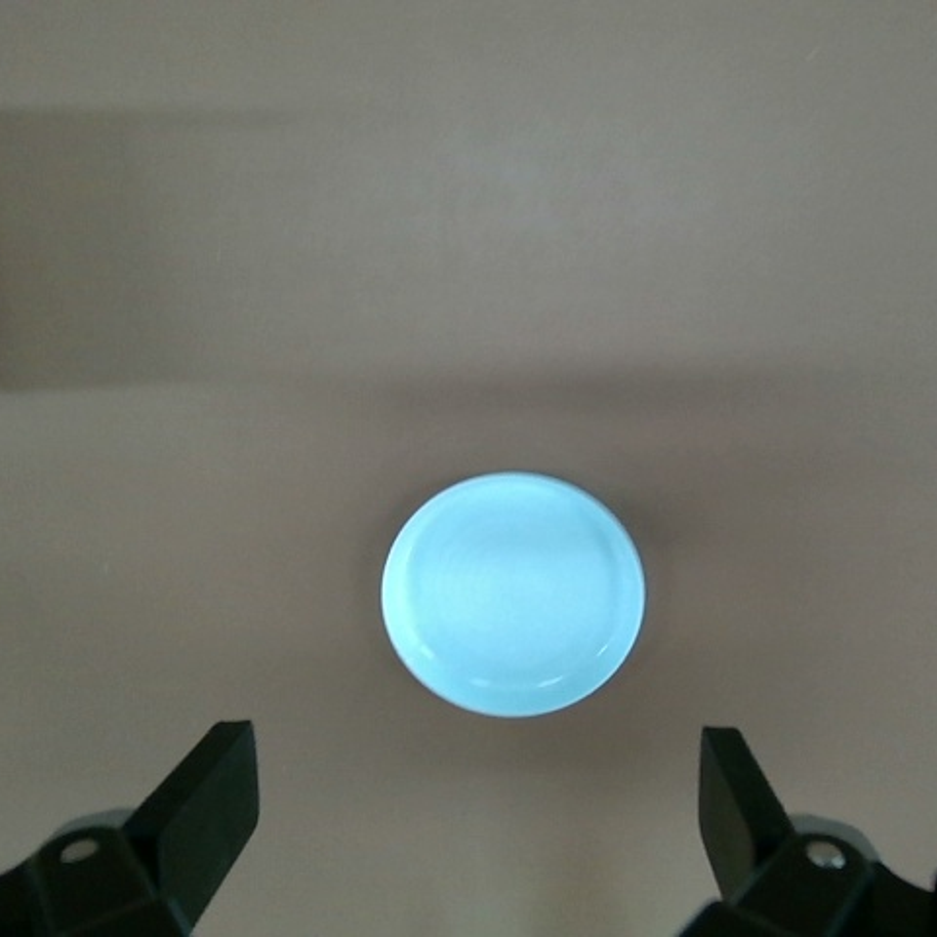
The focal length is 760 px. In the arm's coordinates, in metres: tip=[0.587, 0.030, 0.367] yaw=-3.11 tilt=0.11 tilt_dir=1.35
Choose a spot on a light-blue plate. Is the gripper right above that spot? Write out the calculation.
Light-blue plate: pixel (512, 574)
Spot straight below the gripper: (529, 441)
Gap right in the image ≈ -0.013 m
Gap up in the image ≈ -0.099 m
Image right, in the arm's axes = (cos(yaw), sin(yaw)) = (cos(-3.11), sin(-3.11)) = (-1.000, -0.032)
Image up, in the arm's axes = (-sin(yaw), cos(yaw)) = (0.032, -1.000)
Move = gap right × image right + gap up × image up = -0.013 × (-1.000, -0.032) + (-0.099) × (0.032, -1.000) = (0.010, 0.099) m
New position = tip + move = (0.587, 0.030) + (0.010, 0.099) = (0.597, 0.129) m
Distance to move = √(0.010² + 0.099²) = 0.100 m
Lined up (within 0.02 m)? 0.100 ≥ 0.02, so no
